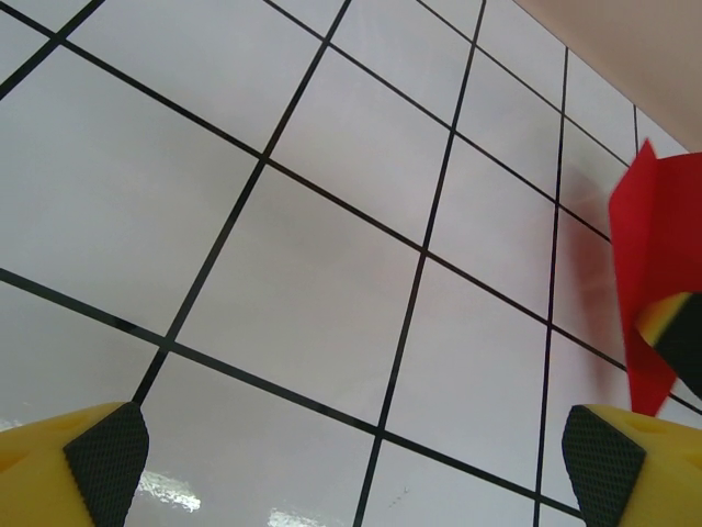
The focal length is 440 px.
How far forward, along the gripper's axis, is the red paper at (656, 198) from the tips of the jaws? (Unit: inches) Roughly is fine. 8 inches.
How far do I need to slide sideways to line up with the red paper at (656, 198)? (Unit: inches) Roughly is fine. Right: 8 inches.
